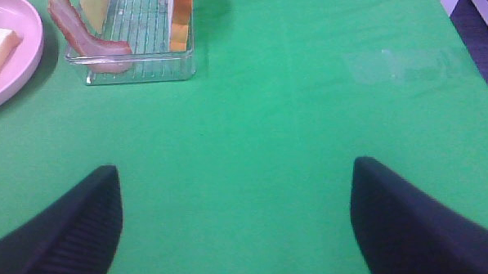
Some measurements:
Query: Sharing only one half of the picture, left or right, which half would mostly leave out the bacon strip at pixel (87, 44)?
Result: Right.
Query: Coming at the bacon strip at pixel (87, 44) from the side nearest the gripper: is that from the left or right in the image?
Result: Right.
